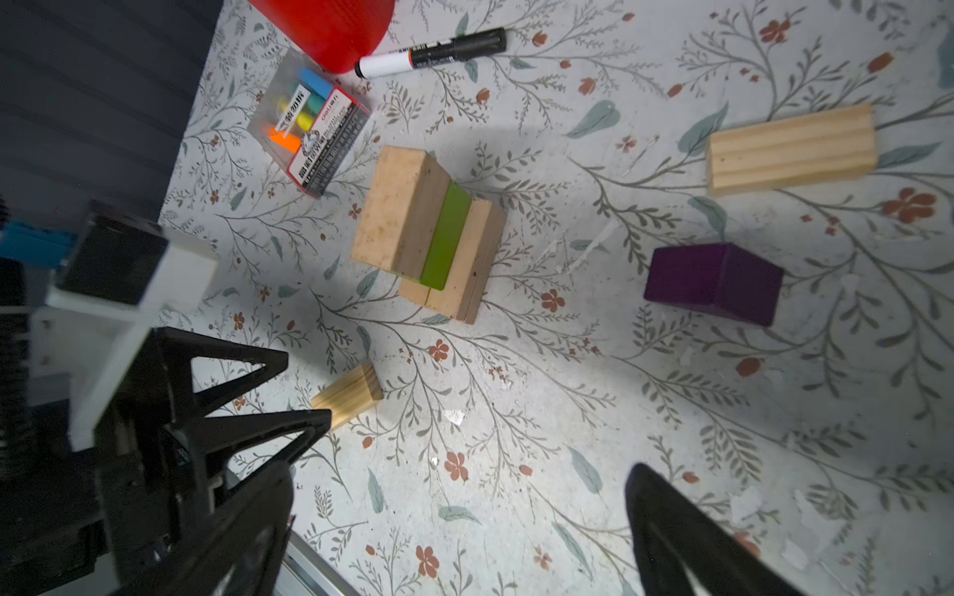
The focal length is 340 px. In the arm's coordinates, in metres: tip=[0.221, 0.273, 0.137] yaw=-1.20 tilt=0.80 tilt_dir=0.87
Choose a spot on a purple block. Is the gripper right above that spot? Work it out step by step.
Purple block: pixel (717, 280)
Going straight down, the gripper lands at: (549, 420)
Gap right in the image ≈ 0.088 m
Gap up in the image ≈ 0.066 m
Image right, in the arm's axes = (cos(yaw), sin(yaw)) = (cos(-1.20), sin(-1.20)) = (0.362, -0.932)
Image up, in the arm's axes = (-sin(yaw), cos(yaw)) = (0.932, 0.362)
Move = gap right · image right + gap up · image up = 0.088 · (0.362, -0.932) + 0.066 · (0.932, 0.362) = (0.093, -0.058) m
New position = tip + move = (0.221, 0.273) + (0.093, -0.058) = (0.314, 0.215) m
Distance to move = √(0.093² + (-0.058)²) = 0.110 m
Lined up (within 0.02 m)? 0.110 ≥ 0.02, so no
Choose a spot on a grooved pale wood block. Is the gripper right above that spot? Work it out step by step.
Grooved pale wood block: pixel (816, 147)
Going straight down, the gripper lands at: (549, 420)
Gap right in the image ≈ 0.136 m
Gap up in the image ≈ 0.123 m
Image right, in the arm's axes = (cos(yaw), sin(yaw)) = (cos(-1.20), sin(-1.20)) = (0.362, -0.932)
Image up, in the arm's axes = (-sin(yaw), cos(yaw)) = (0.932, 0.362)
Move = gap right · image right + gap up · image up = 0.136 · (0.362, -0.932) + 0.123 · (0.932, 0.362) = (0.164, -0.082) m
New position = tip + move = (0.221, 0.273) + (0.164, -0.082) = (0.385, 0.191) m
Distance to move = √(0.164² + (-0.082)²) = 0.183 m
Lined up (within 0.02 m)? 0.183 ≥ 0.02, so no
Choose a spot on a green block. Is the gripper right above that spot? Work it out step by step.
Green block: pixel (455, 209)
Going straight down, the gripper lands at: (549, 420)
Gap right in the image ≈ -0.039 m
Gap up in the image ≈ 0.117 m
Image right, in the arm's axes = (cos(yaw), sin(yaw)) = (cos(-1.20), sin(-1.20)) = (0.362, -0.932)
Image up, in the arm's axes = (-sin(yaw), cos(yaw)) = (0.932, 0.362)
Move = gap right · image right + gap up · image up = -0.039 · (0.362, -0.932) + 0.117 · (0.932, 0.362) = (0.095, 0.079) m
New position = tip + move = (0.221, 0.273) + (0.095, 0.079) = (0.316, 0.352) m
Distance to move = √(0.095² + 0.079²) = 0.124 m
Lined up (within 0.02 m)? 0.124 ≥ 0.02, so no
